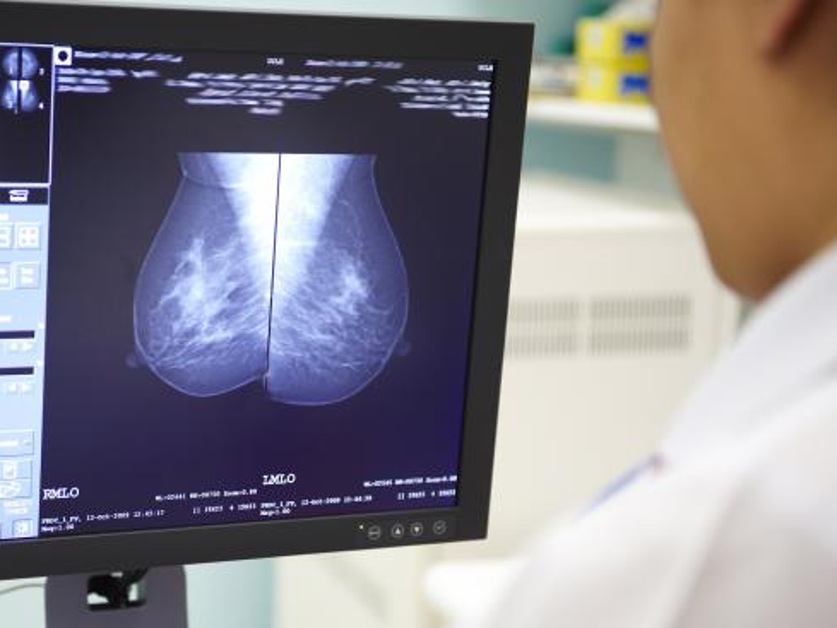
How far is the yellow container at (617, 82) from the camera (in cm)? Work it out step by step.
Edges: (575, 80), (649, 87)
Real size: about 10.5 cm
Size in pixels = sqrt((649 - 575)^2 + (87 - 80)^2) = 74 px
Focal length: about 1650 px
Distance from the camera = focal length * real size / size in pixels = 1650 * 10.5 / 74 = 234.1 cm
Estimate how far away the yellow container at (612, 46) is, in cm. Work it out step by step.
Edges: (574, 38), (649, 46)
Real size: about 10.4 cm
Size in pixels = sqrt((649 - 574)^2 + (46 - 38)^2) = 75 px
Distance from the camera = focal length * real size / size in pixels = 1650 * 10.4 / 75 = 228.8 cm
